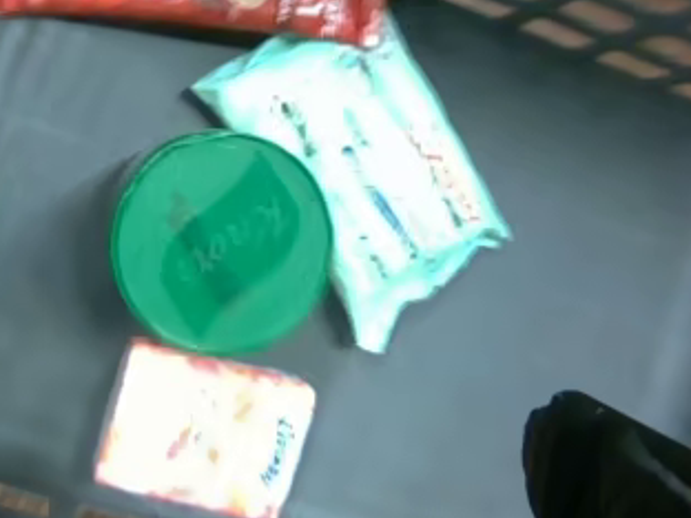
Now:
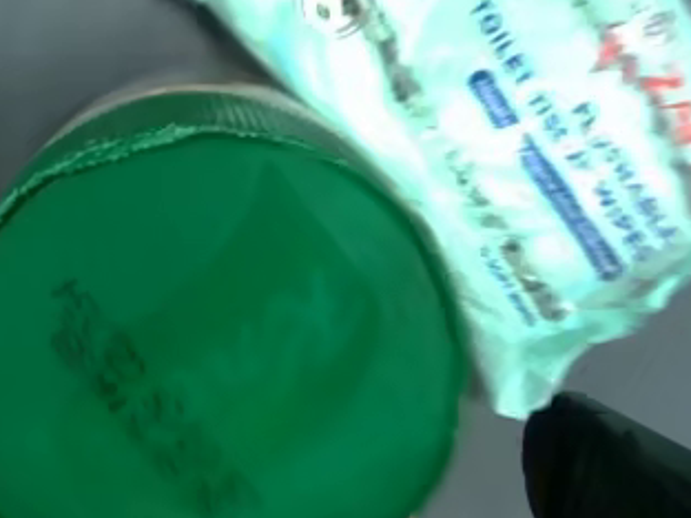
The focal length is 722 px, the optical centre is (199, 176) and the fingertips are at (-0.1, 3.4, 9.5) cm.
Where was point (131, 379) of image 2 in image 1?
[196, 236]
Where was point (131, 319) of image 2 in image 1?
[199, 211]
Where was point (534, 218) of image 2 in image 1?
[374, 222]
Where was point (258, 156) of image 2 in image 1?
[254, 146]
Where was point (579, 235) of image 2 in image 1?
[397, 234]
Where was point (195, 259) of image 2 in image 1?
[227, 186]
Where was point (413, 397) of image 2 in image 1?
[312, 254]
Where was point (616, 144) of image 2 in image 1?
[414, 188]
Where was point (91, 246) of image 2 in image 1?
[187, 178]
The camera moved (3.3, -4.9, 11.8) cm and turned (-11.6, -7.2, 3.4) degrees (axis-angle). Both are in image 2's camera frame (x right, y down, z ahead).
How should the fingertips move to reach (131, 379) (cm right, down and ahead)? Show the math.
Match in image 1: (196, 236)
Lens distortion: small
Corrected for the turn = (196, 236) rotated by (11.6, 7.2, -3.4) degrees = (287, 86)
Shift in y = 86 − 379 = -293 px
Pixels from centre = 86 − 176 = -90 px
Depth = (focal length × move down − pixels from centre × move ahead) ÷ shift = (722 × (-4.9) − (-90) × 11.8) ÷ (-293) = (-3537.8 − (-1062)) ÷ (-293) = -2475.8 ÷ (-293) = 8.4 cm
Right of the camera = (x − centre x) × depth ÷ focal length = (131 − 199) × 8.4 ÷ 722 = -0.8 cm
Down from the camera = (y − centre y) × depth ÷ focal length = (379 − 176) × 8.4 ÷ 722 = 2.4 cm
From the fingertips = (right, down, depth) − fingertips = (-0.8, 2.4, 8.4) − (-0.1, 3.4, 9.5) = (-0.7, -1.0, -1.1) cm
Would the fingertips close on that exact spot? maybe
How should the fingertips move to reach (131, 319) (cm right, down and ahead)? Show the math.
Match in image 1: (199, 211)
Lens distortion: small
Corrected for the turn = (199, 211) rotated by (11.6, 7.2, -3.4) degrees = (289, 61)
Shift in y = 61 − 319 = -258 px
Pixels from centre = 61 − 176 = -115 px
Depth = (focal length × move down − pixels from centre × move ahead) ÷ shift = (722 × (-4.9) − (-115) × 11.8) ÷ (-258) = (-3537.8 − (-1357)) ÷ (-258) = -2180.8 ÷ (-258) = 8.5 cm
Right of the camera = (x − centre x) × depth ÷ focal length = (131 − 199) × 8.5 ÷ 722 = -0.8 cm
Down from the camera = (y − centre y) × depth ÷ focal length = (319 − 176) × 8.5 ÷ 722 = 1.7 cm
From the fingertips = (right, down, depth) − fingertips = (-0.8, 1.7, 8.5) − (-0.1, 3.4, 9.5) = (-0.7, -1.7, -1.0) cm
Would the fingertips close on that exact spot? no
